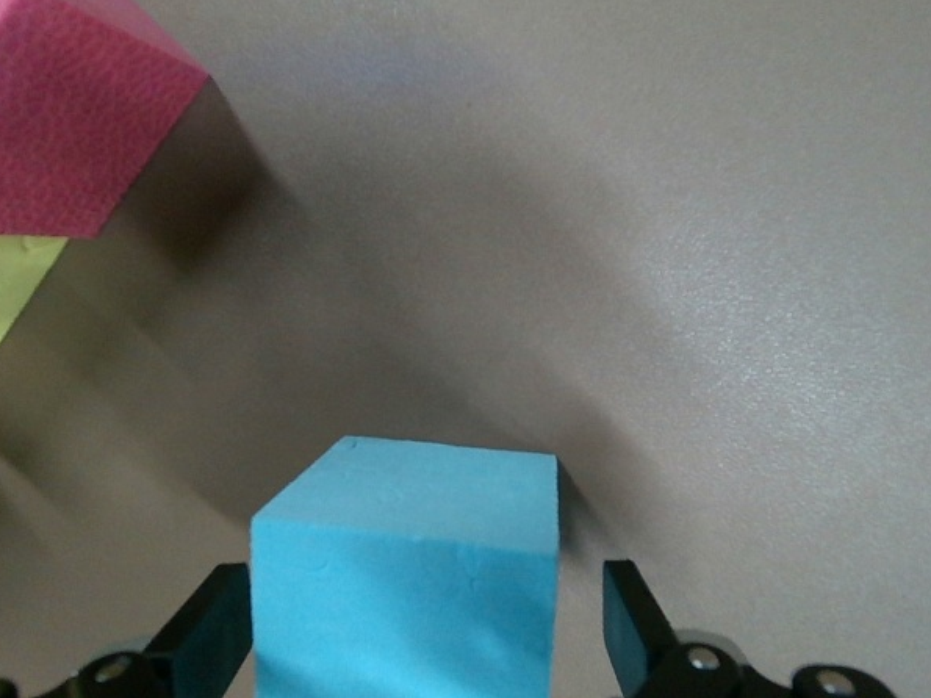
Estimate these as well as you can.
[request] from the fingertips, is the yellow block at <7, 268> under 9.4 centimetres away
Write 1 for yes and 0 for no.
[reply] 0
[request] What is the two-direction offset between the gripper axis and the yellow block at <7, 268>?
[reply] left: 11.6 centimetres, then up: 8.1 centimetres
